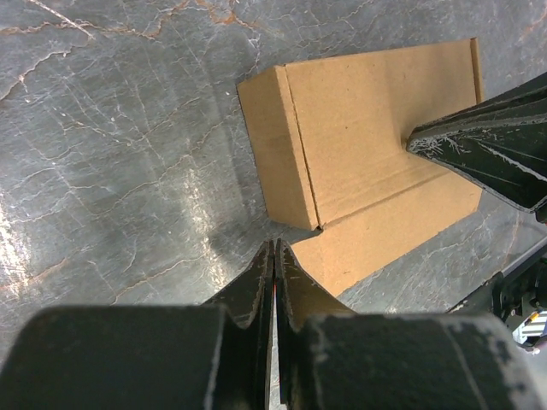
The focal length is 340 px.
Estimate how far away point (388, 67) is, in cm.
20.7
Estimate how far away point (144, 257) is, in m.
0.191
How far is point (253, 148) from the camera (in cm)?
21.8
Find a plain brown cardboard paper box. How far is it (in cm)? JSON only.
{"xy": [331, 121], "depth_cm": 18.7}
